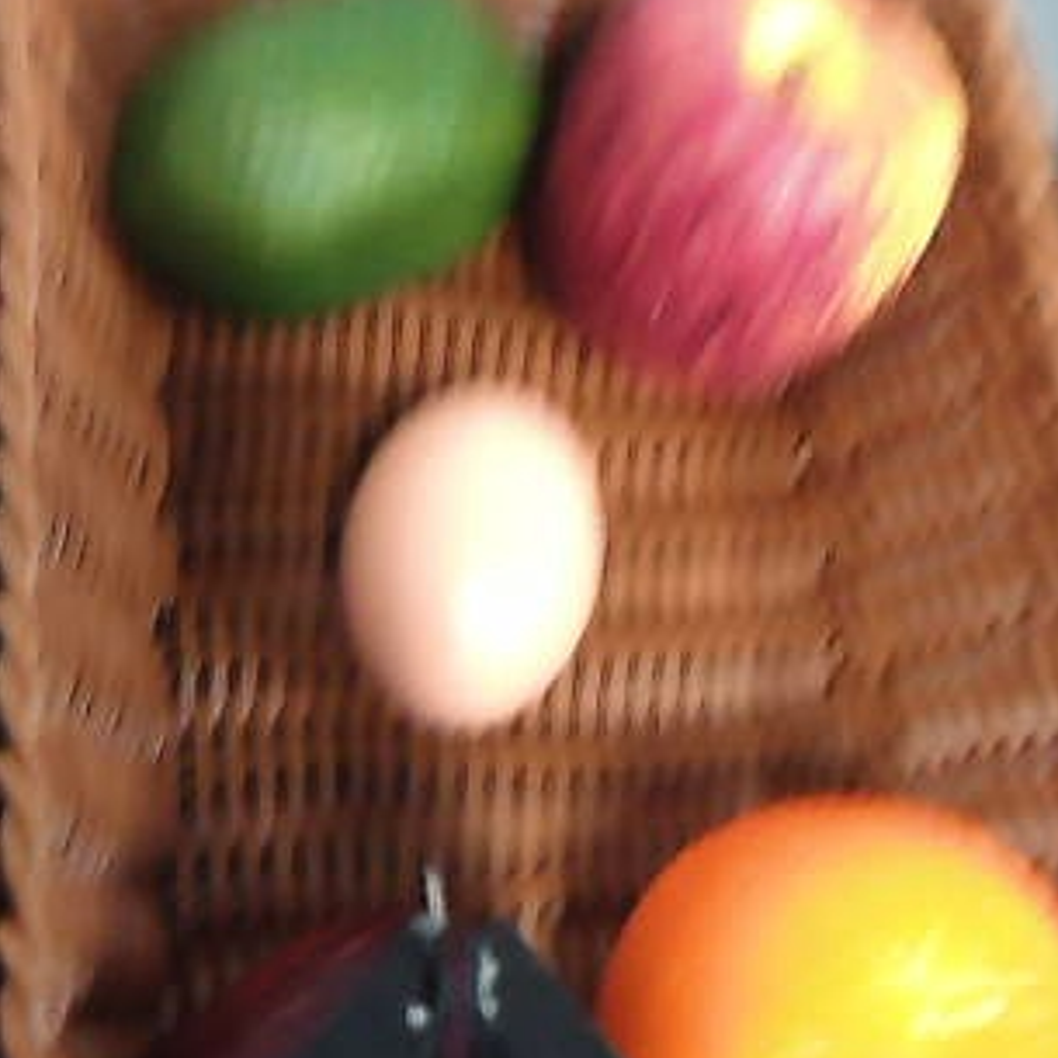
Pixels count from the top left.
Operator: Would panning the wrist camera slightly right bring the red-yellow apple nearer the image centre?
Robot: Yes.
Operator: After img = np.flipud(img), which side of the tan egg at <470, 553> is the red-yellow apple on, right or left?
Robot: Right.
